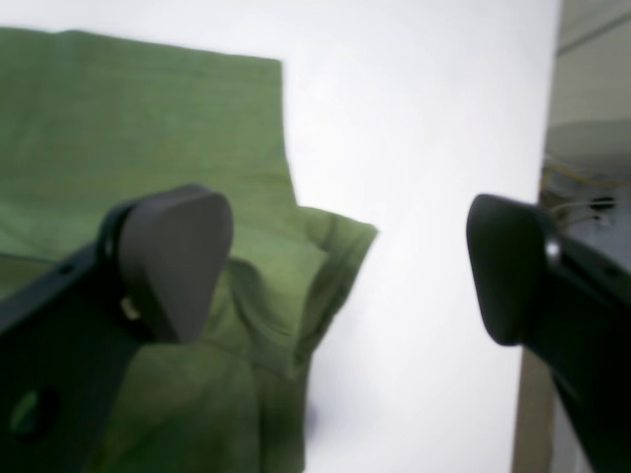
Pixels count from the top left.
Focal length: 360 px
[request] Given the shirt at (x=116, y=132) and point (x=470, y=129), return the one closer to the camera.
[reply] The shirt at (x=116, y=132)
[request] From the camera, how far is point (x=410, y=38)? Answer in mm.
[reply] 292 millimeters
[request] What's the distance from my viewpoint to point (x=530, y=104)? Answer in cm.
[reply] 33.7 centimeters
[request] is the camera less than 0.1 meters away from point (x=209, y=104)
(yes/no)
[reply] No
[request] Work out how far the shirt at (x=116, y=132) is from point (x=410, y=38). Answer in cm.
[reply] 23.2 centimeters
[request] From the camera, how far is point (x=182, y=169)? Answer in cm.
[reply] 22.2 centimeters
